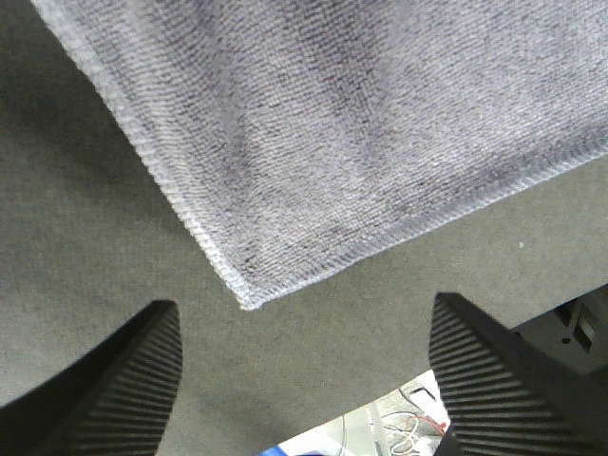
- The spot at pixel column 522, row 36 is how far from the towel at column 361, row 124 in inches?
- 1.8 in.
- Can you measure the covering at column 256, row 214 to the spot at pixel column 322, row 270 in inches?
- 1.2 in.
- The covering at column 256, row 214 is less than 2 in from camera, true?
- No.
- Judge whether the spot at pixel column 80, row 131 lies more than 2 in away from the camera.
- Yes.
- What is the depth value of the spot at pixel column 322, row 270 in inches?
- 6.2 in.
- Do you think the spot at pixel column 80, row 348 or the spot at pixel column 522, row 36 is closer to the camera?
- The spot at pixel column 522, row 36.
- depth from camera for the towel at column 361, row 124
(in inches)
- 5.2 in.
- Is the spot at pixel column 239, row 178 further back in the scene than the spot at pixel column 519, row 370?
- Yes.
